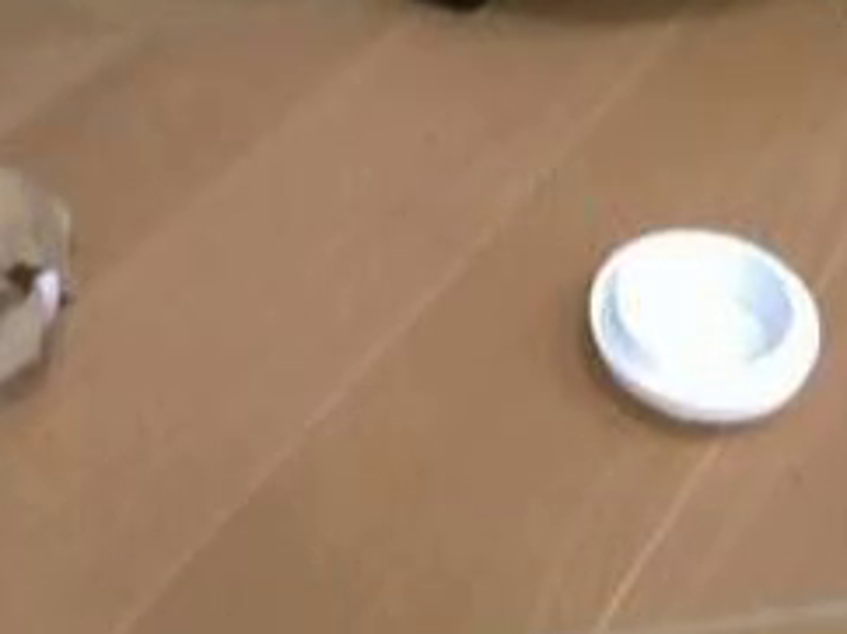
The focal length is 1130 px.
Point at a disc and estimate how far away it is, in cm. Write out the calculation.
Location: (705, 324)
Opposite edges: (589, 327), (820, 327)
Span in pixels = 820 - 589 = 231 px
Physical span ~ 9.6 cm
Distance from the camera = focal length * physical span / span in pixels = 1130 * 9.6 / 231 = 47.0 cm
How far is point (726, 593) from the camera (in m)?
0.420
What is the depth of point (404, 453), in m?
0.483
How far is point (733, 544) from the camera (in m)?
0.433
